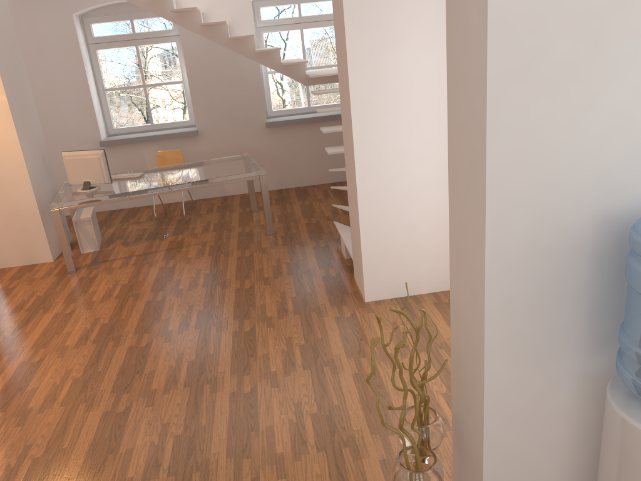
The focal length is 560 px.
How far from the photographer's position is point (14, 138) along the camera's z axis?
5730mm

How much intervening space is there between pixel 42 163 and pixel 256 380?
416 cm

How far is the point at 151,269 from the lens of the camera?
18.7ft

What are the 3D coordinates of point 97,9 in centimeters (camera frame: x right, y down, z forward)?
(-298, -309, 744)

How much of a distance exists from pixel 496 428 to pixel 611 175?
989 mm

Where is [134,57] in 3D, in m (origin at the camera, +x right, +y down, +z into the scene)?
(-3.12, -3.07, 9.31)

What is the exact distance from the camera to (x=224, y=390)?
11.8ft

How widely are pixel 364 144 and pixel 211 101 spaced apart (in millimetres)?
4180

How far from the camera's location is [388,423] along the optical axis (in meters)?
3.16

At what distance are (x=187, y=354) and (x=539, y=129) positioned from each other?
3.12 metres

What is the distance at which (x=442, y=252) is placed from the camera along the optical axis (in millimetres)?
4509

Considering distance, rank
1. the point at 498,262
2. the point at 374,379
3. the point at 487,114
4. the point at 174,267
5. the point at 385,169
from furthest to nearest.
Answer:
the point at 174,267
the point at 385,169
the point at 374,379
the point at 498,262
the point at 487,114

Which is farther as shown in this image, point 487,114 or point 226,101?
point 226,101

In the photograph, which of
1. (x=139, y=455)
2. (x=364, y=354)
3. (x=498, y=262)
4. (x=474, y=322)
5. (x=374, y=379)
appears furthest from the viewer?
(x=364, y=354)

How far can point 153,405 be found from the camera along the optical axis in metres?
3.53

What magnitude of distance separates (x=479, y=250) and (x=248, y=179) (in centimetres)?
454

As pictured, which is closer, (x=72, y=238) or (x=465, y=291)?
(x=465, y=291)

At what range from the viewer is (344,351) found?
3901 millimetres

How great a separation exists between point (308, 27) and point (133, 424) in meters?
6.15

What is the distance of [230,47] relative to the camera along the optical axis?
6.85 meters

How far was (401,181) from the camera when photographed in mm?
4259

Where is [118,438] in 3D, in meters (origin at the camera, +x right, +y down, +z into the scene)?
(-1.19, 1.16, 3.26)

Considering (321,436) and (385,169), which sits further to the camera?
(385,169)
